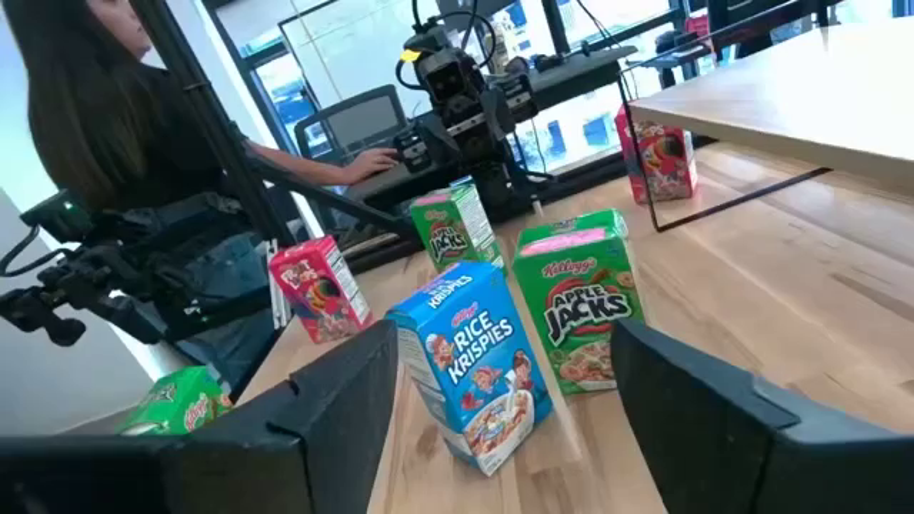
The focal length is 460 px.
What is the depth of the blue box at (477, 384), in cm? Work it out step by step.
True span: about 13.3 cm
Opposite edges: (437, 278), (506, 459)
Span in the image = sqrt((506 - 437)^2 + (459 - 278)^2) = 194 px
Distance = focal length * true span / span in the image = 460 * 13.3 / 194 = 31.5 cm
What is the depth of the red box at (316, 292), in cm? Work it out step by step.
True span: about 8.1 cm
Opposite edges: (293, 305), (351, 275)
Span in the image = sqrt((351 - 293)^2 + (305 - 275)^2) = 65 px
Distance = focal length * true span / span in the image = 460 * 8.1 / 65 = 57.3 cm
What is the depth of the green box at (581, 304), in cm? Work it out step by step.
True span: about 7.0 cm
Opposite edges: (531, 314), (638, 293)
Span in the image = sqrt((638 - 531)^2 + (314 - 293)^2) = 109 px
Distance = focal length * true span / span in the image = 460 * 7.0 / 109 = 29.5 cm
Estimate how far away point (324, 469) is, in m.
0.067
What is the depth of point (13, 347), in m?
2.416
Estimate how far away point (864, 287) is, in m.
0.331
